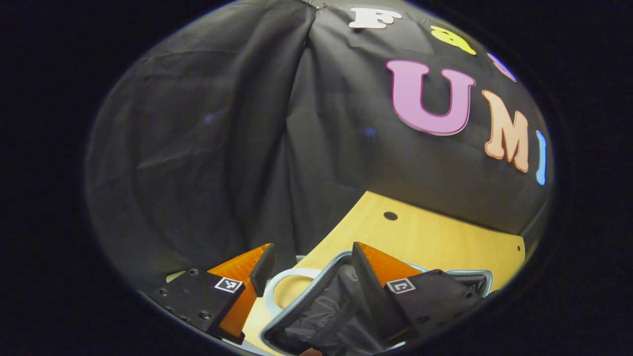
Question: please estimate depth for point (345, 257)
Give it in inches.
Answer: 10.6

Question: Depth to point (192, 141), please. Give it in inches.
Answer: 14.7

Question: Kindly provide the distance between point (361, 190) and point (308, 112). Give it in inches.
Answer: 16.4

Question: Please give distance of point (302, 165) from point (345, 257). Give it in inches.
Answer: 20.5

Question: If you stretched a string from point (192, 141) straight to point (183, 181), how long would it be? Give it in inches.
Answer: 5.9

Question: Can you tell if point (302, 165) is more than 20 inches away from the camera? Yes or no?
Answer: Yes

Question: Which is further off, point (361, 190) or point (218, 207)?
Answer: point (361, 190)

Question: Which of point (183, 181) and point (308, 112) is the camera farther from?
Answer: point (308, 112)

